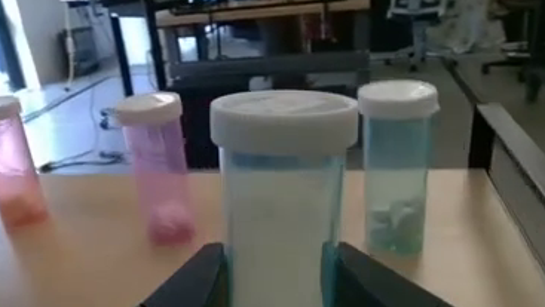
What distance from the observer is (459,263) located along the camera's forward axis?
0.601 ft

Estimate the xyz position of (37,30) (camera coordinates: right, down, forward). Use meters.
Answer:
(-2.286, -1.199, 4.573)

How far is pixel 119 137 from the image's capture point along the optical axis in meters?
3.409

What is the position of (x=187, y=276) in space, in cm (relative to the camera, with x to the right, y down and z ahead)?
(-1.5, 2.2, 8.5)

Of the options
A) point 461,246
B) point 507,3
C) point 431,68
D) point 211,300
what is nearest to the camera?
point 211,300

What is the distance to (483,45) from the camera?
167.35 inches

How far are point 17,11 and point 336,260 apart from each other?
197.42 inches

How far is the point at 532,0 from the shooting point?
3.452m

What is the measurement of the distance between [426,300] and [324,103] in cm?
4.1

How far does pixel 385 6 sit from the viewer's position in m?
4.099

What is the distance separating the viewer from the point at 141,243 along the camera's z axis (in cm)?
21.2

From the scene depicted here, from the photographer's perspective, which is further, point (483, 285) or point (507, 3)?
point (507, 3)

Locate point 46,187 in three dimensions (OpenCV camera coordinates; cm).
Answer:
(-13.4, 2.0, 27.5)

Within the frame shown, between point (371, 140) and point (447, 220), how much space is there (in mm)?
63

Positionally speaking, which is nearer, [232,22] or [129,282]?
[129,282]

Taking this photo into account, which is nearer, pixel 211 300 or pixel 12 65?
pixel 211 300

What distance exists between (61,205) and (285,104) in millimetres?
201

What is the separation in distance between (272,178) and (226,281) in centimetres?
2.2

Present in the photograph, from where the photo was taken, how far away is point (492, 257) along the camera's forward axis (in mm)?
185

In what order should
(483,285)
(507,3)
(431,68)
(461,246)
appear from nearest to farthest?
1. (483,285)
2. (461,246)
3. (507,3)
4. (431,68)

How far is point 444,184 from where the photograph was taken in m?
0.243

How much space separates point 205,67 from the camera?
2.853 meters

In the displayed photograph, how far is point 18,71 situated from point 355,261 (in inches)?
203.04
